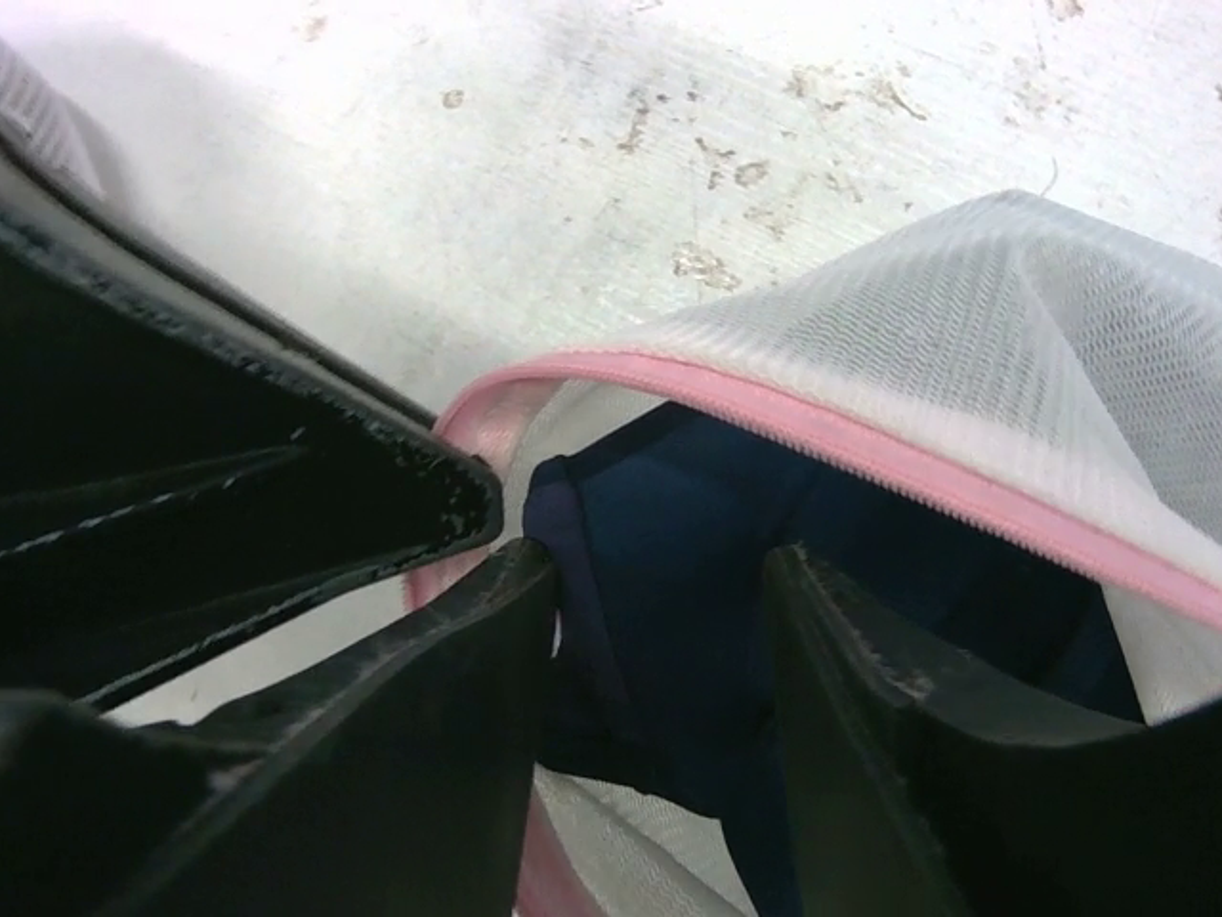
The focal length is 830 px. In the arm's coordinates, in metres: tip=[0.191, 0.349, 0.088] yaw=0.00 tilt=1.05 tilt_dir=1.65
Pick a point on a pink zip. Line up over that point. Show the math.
Pink zip: at (491, 411)
Spot straight below the gripper: (656, 559)
Offset right in the picture: about -0.023 m
Offset up in the picture: about 0.023 m
Picture right, in the arm's axes = (cos(yaw), sin(yaw)) = (cos(0.00), sin(0.00)) = (1.000, 0.000)
Picture up, in the arm's axes = (-sin(yaw), cos(yaw)) = (0.000, 1.000)
Move = offset right * picture right + offset up * picture up = -0.023 * (1.000, 0.000) + 0.023 * (0.000, 1.000) = (-0.023, 0.023) m
Goal = tip + move = (0.191, 0.349) + (-0.023, 0.023) = (0.168, 0.372) m
Distance to move = sqrt((-0.023)^2 + 0.023^2) = 0.033 m
Lined up before moving (within 0.02 m)? 0.033 >= 0.02, so no
